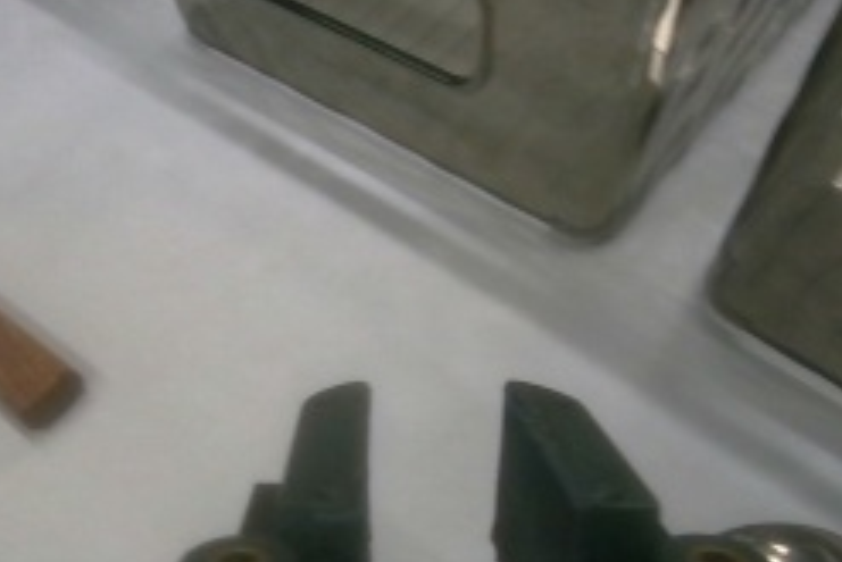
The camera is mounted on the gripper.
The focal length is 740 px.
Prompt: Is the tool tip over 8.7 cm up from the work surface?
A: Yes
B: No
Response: B

